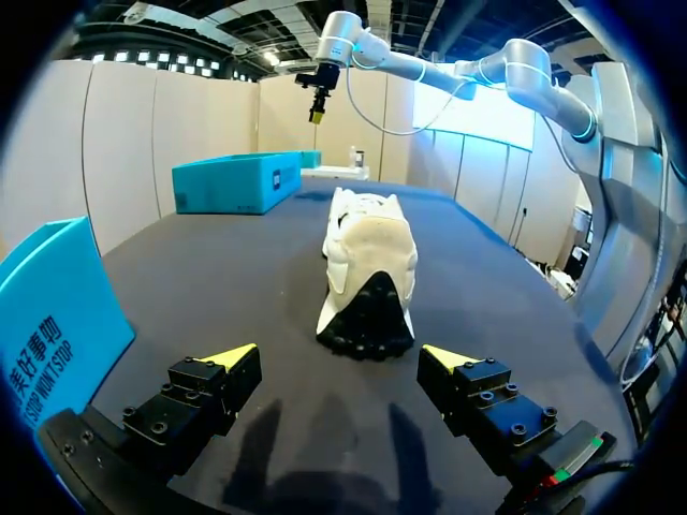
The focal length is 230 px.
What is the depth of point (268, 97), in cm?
219.3
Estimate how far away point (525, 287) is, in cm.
30.4
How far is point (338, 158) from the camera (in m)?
2.308
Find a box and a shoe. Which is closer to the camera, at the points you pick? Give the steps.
Box: pixel (249, 182), depth ~ 48.3 cm
Shoe: pixel (370, 252), depth ~ 15.9 cm
Depths: 15.9 < 48.3
Closer: shoe
